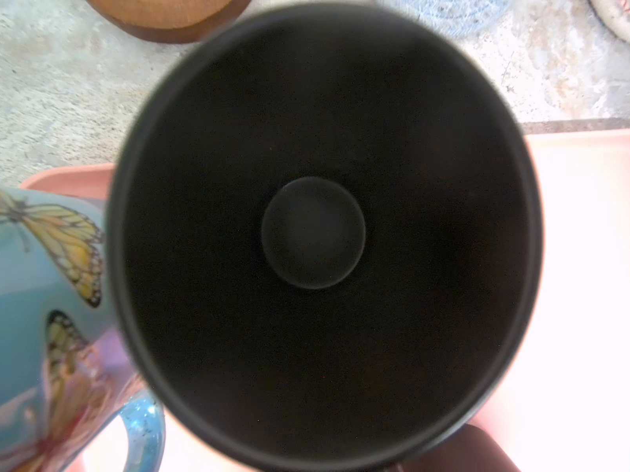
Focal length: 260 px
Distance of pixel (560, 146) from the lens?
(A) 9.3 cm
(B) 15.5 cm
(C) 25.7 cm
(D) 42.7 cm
(B)
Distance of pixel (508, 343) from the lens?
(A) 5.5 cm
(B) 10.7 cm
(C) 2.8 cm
(A)
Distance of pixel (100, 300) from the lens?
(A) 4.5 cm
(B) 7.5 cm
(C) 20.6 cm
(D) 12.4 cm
(B)
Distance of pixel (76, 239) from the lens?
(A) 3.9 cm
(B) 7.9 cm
(B)
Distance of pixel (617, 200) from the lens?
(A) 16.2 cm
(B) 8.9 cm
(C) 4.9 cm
(A)
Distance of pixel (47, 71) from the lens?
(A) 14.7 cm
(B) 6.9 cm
(A)
